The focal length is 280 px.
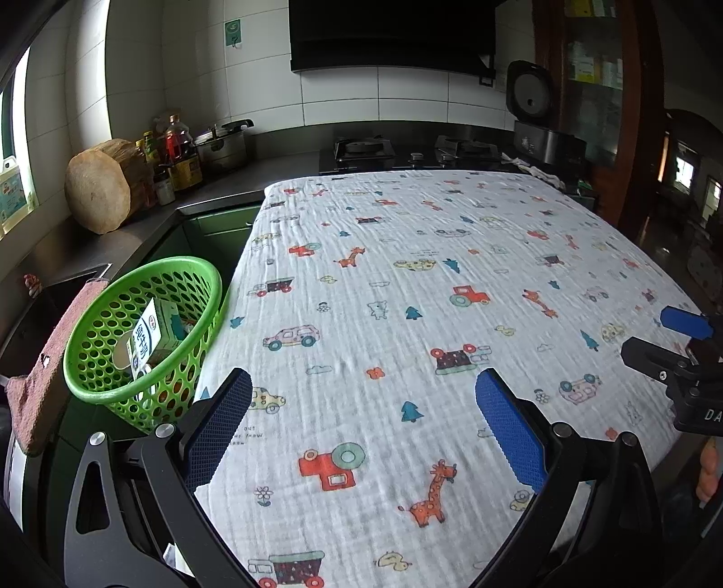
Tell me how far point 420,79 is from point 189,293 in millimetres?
1220

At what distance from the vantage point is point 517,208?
490 millimetres

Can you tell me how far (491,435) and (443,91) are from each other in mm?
1342

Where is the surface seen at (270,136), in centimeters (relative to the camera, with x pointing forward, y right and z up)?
(103.1, -40.7, 67.9)

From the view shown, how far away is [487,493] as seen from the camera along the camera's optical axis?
13.5 cm

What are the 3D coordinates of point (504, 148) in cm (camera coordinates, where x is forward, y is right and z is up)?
(100.1, 62.3, 63.7)

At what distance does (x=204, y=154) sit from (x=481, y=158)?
104.3 centimetres

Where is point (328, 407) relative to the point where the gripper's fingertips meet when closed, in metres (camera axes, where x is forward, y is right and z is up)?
(0.067, -0.027, -0.053)

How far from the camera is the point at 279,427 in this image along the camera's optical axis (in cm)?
18.3

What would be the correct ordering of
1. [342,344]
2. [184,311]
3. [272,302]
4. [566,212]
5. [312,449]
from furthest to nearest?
1. [566,212]
2. [184,311]
3. [272,302]
4. [342,344]
5. [312,449]

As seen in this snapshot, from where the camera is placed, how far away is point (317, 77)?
35.65 inches

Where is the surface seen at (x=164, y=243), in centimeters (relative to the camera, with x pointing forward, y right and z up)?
(60.2, -53.9, 13.2)

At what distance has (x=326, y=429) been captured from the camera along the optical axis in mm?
183

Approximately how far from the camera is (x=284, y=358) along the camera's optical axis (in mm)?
235

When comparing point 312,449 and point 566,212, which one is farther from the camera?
point 566,212

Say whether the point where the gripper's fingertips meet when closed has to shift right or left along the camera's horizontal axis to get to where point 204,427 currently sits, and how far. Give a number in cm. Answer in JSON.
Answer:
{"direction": "left", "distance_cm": 4.9}

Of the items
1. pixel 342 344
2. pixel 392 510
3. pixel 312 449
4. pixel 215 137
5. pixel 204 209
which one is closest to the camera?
pixel 392 510

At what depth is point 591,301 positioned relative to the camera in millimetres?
271

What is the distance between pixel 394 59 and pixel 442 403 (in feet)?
4.018

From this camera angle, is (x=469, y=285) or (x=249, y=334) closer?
(x=249, y=334)

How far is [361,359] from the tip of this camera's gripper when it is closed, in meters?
0.106

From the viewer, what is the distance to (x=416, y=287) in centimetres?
30.5

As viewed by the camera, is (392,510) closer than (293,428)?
Yes

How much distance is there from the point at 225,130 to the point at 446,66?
0.949 m

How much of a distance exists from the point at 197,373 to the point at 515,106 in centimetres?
137.4

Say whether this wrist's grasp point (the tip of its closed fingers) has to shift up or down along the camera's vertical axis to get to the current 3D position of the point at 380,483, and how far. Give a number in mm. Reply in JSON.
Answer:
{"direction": "down", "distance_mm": 89}

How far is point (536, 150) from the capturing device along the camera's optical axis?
32.44 inches
